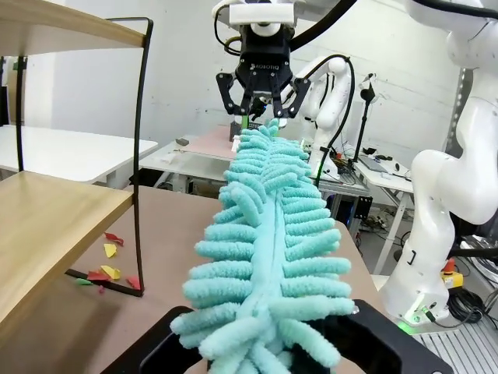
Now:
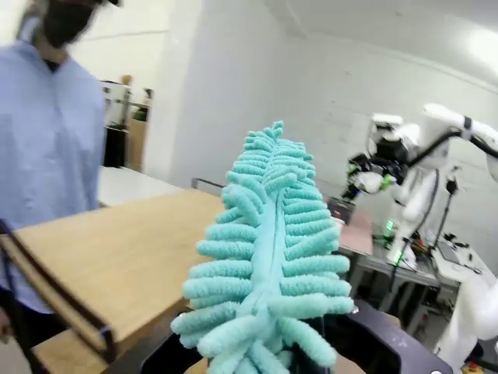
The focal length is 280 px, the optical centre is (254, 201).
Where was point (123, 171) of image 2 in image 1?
[7, 128]
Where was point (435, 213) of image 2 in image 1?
[351, 125]
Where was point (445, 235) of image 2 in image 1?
[364, 150]
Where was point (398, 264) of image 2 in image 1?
[319, 177]
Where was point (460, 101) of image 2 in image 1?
[367, 19]
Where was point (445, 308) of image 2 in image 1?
[375, 225]
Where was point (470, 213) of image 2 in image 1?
[386, 129]
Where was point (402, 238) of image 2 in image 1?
[320, 148]
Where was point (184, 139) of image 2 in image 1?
[64, 78]
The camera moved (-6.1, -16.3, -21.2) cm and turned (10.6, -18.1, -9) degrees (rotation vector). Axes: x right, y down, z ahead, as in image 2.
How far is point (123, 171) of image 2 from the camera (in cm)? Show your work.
In image 1: (7, 128)
Lens distortion: too large to triangulate
Depth ≈ 184.8 cm
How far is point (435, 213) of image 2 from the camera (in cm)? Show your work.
In image 1: (351, 125)
Lens distortion: too large to triangulate
Depth ≈ 214.2 cm
